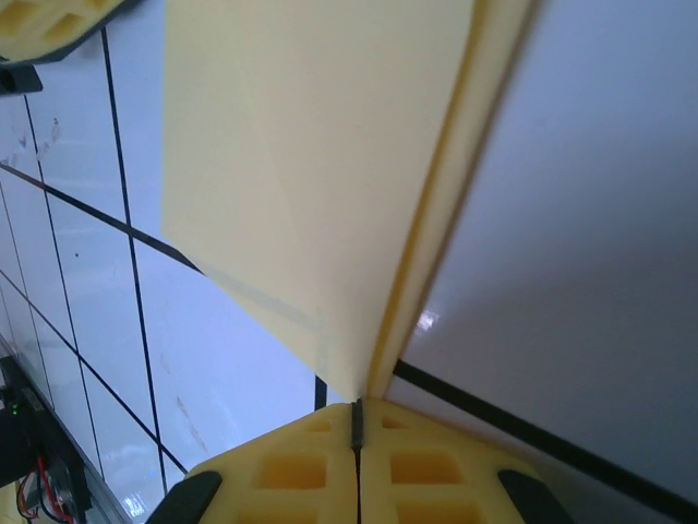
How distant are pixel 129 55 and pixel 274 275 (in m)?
0.083

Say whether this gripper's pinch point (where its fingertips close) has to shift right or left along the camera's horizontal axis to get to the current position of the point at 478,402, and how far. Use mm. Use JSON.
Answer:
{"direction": "right", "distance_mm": 20}

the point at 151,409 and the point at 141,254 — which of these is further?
the point at 151,409

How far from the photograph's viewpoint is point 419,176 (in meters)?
0.072

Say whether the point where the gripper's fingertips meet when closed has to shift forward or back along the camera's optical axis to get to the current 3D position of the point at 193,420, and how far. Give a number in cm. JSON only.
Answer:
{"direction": "forward", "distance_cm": 6.7}

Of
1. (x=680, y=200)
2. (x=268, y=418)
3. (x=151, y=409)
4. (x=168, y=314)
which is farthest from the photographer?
(x=151, y=409)

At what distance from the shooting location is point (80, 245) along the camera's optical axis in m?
0.200

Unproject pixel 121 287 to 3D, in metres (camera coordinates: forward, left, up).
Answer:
(0.178, 0.094, -0.009)

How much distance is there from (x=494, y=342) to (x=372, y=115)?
44mm

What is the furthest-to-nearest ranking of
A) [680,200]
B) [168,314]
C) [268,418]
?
[168,314] > [268,418] > [680,200]

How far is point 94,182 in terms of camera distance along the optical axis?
17.0 cm

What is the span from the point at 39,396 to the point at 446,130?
0.455 metres

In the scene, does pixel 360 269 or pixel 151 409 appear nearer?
pixel 360 269

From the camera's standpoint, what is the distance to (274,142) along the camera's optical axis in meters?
0.094

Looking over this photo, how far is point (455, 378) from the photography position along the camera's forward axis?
7.7 centimetres

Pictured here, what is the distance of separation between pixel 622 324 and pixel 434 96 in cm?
4.2

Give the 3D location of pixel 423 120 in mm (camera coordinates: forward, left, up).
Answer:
(69, -12, 23)

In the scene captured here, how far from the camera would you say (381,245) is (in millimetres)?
81

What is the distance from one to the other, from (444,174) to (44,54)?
9.7cm

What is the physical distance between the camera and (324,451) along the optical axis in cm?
7.0

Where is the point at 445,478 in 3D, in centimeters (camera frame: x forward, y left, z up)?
(7.1, -1.6, -3.5)

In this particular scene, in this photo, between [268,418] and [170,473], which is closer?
[268,418]

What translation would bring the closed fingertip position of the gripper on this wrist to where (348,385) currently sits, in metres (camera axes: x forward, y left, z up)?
(0.004, 0.002, 0.008)

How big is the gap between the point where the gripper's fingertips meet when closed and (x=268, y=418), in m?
0.040

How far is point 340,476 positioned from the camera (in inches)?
2.47

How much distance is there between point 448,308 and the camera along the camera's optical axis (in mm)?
74

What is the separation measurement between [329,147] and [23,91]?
0.357 feet
